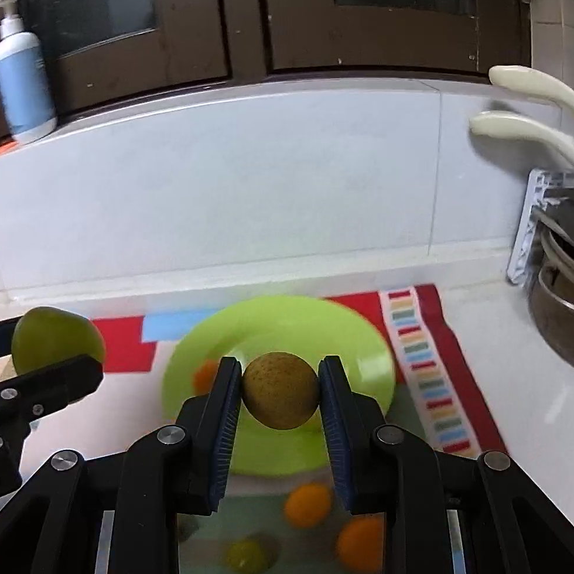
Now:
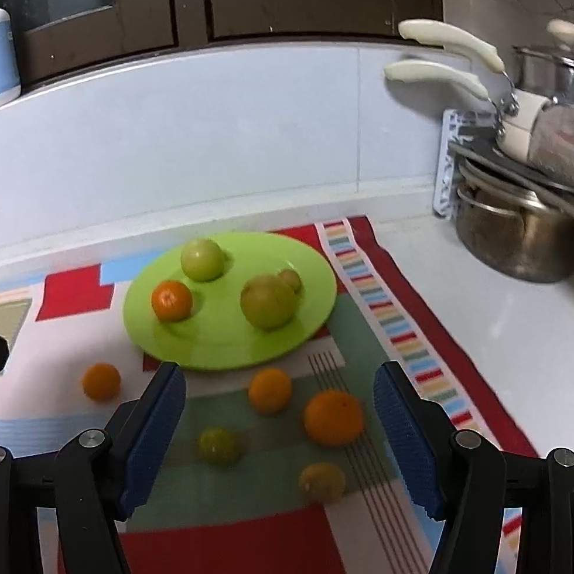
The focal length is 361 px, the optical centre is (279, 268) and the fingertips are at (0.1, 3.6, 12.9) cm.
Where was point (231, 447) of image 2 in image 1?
[259, 562]
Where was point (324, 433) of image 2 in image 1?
[355, 557]
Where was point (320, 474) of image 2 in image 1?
out of view
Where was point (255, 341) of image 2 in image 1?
[300, 440]
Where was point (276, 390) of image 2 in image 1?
[314, 509]
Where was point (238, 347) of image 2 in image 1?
[281, 445]
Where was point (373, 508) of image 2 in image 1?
out of view
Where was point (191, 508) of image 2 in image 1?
out of view
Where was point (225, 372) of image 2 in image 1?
[264, 478]
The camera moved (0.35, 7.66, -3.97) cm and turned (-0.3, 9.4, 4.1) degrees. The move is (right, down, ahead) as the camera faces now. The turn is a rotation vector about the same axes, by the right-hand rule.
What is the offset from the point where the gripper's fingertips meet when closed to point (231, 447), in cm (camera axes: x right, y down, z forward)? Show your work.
In image 1: (259, 562)
Lens distortion: too large to triangulate
Depth ≈ 21.6 cm
Right of the camera ≈ -3.2 cm
Down from the camera ≈ 11.8 cm
From the fingertips = (right, down, depth) − fingertips = (-3.2, 11.8, 21.6) − (0.1, 3.6, 12.9) = (-3.3, 8.2, 8.7) cm
Between the fingers? no
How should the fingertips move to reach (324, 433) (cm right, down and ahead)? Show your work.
In image 1: (355, 557)
Lens distortion: too large to triangulate
Depth ≈ 21.9 cm
Right of the camera ≈ 2.9 cm
Down from the camera ≈ 10.8 cm
From the fingertips = (right, down, depth) − fingertips = (2.9, 10.8, 21.9) − (0.1, 3.6, 12.9) = (2.8, 7.2, 9.0) cm
Between the fingers? no
